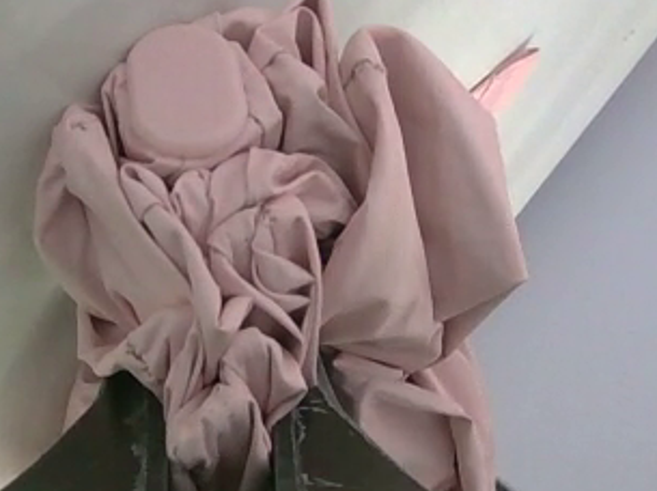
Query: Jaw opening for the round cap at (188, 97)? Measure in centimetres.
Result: 1.7
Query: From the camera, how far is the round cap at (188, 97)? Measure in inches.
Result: 4.4
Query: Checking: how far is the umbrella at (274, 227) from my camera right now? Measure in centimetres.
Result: 10.7
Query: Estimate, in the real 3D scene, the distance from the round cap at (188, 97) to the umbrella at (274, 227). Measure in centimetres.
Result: 2.1
